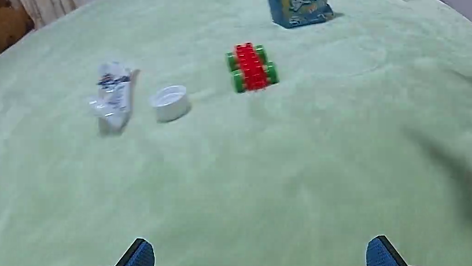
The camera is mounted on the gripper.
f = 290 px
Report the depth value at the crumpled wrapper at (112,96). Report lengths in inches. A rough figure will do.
10 inches
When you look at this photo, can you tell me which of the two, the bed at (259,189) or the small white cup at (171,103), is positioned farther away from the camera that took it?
the small white cup
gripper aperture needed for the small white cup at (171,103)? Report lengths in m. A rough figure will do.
0.03 metres
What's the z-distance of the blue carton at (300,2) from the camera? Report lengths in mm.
317 millimetres
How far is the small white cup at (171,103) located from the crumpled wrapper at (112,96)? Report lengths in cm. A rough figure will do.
8 centimetres
